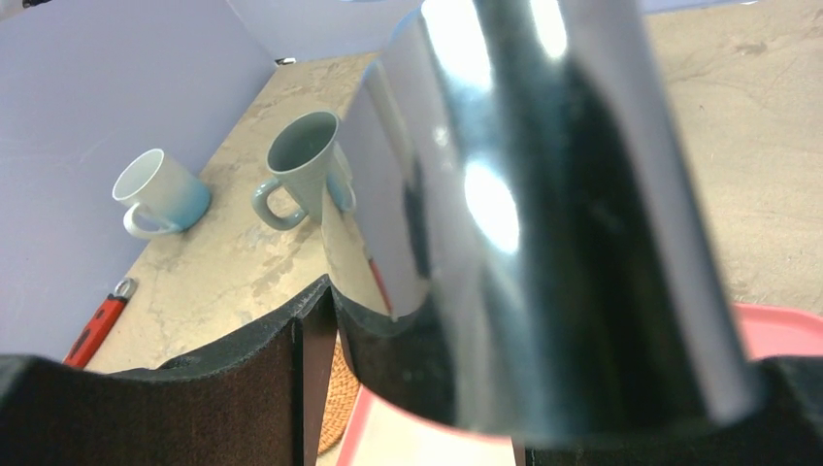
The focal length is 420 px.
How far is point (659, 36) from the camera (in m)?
0.426
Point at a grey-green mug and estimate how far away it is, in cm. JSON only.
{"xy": [301, 149], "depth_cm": 48.0}
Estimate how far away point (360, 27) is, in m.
0.667
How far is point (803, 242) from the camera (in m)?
0.276
